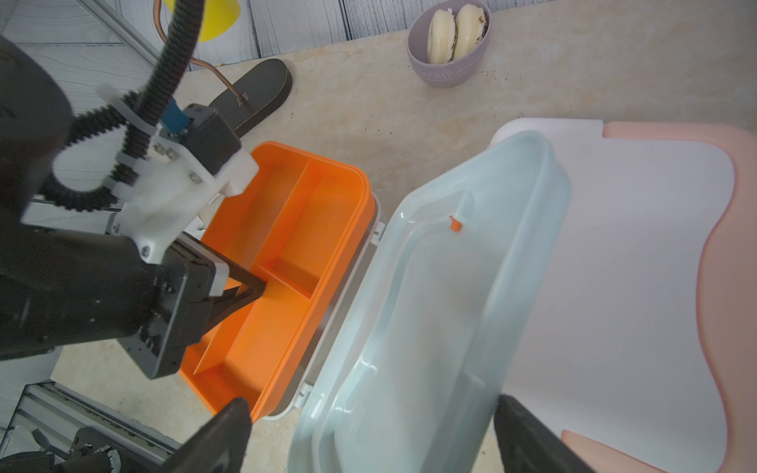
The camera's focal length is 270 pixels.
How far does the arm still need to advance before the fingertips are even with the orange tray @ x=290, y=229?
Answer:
7.1in.
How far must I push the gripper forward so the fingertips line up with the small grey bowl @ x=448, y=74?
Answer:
14.6in.
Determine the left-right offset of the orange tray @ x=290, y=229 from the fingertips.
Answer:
Left by 3.4in.
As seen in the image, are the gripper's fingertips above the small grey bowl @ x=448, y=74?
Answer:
No.
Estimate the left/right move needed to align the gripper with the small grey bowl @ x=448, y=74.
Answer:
Right by 3.9in.
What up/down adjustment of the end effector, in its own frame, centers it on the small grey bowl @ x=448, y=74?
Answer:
Up by 4.9in.
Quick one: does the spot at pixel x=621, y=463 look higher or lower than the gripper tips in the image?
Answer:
Lower.
